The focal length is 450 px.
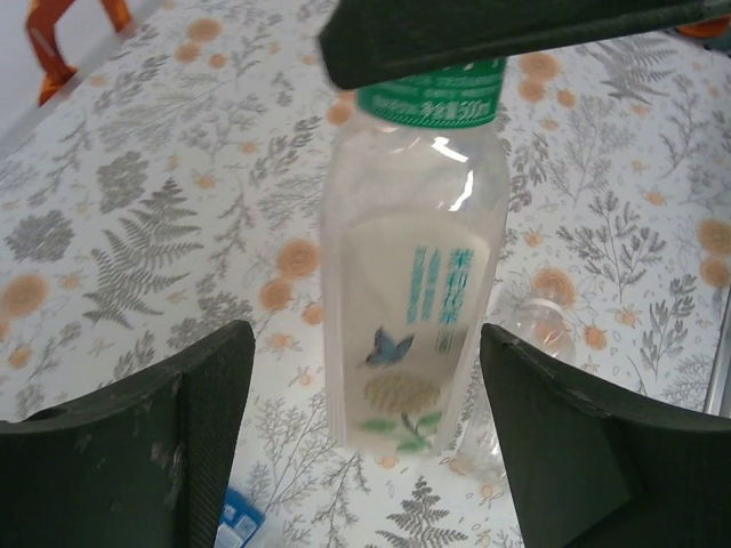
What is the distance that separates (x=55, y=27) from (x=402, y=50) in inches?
22.68

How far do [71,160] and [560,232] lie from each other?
1.651 ft

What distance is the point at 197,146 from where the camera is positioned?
47.0cm

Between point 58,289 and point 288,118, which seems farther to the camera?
point 288,118

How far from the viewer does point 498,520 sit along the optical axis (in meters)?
0.34

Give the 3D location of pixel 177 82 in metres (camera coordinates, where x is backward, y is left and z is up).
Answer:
(-0.504, 0.208, 0.218)

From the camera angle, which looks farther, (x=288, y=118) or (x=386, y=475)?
(x=288, y=118)

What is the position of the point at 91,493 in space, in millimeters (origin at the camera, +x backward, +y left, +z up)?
(-66, 40, -32)

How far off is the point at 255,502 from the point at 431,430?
0.718 feet

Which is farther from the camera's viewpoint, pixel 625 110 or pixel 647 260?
pixel 625 110

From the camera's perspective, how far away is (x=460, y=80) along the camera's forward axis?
0.11 m

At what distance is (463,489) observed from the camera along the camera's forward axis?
0.35 m

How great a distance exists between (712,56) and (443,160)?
613 mm

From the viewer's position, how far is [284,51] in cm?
52.4

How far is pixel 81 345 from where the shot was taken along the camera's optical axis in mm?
388

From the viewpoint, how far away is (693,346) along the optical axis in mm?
393

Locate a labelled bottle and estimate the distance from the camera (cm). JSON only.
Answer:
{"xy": [416, 287], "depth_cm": 13.6}

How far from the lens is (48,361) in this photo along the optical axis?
38.2 centimetres
